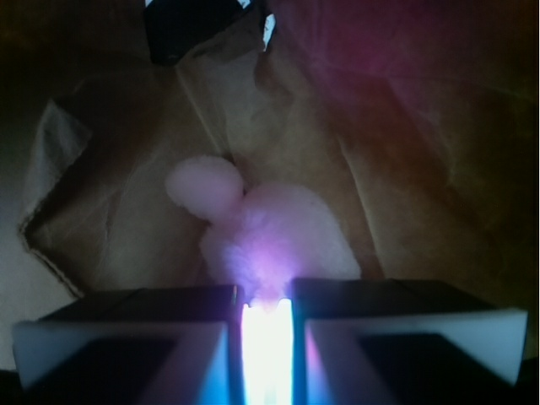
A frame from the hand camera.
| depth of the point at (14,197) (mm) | 76 |
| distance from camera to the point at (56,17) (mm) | 70 |
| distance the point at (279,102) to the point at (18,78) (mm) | 78 |
